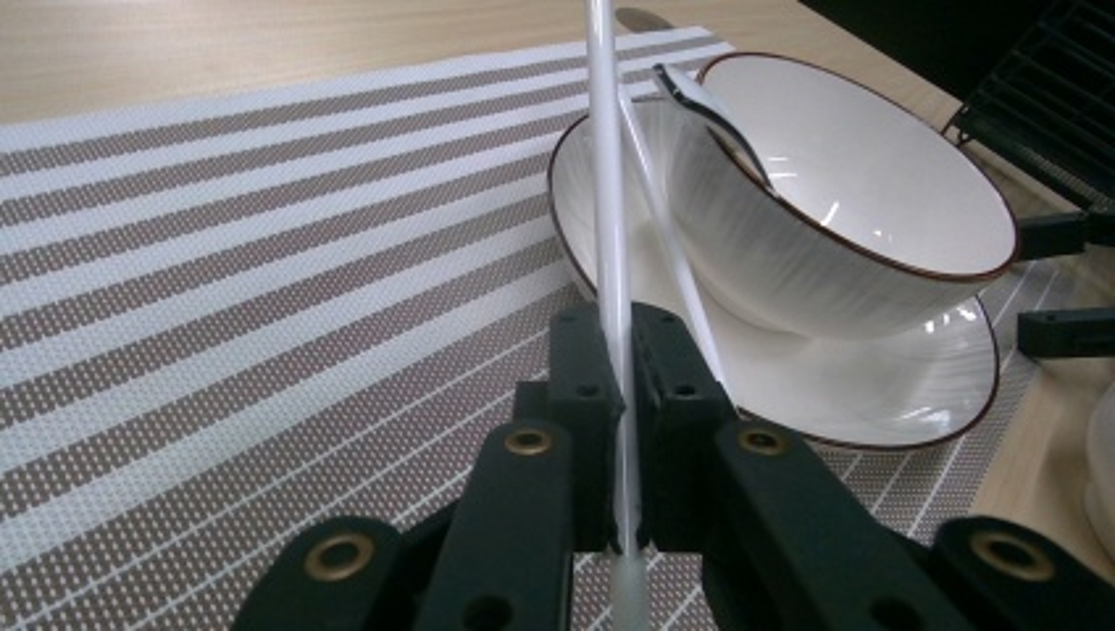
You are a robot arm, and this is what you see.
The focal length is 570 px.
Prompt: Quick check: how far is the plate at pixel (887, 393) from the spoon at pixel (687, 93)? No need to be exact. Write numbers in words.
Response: fourteen centimetres

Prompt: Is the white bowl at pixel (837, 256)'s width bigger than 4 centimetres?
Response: yep

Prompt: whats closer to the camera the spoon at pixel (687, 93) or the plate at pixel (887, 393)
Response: the spoon

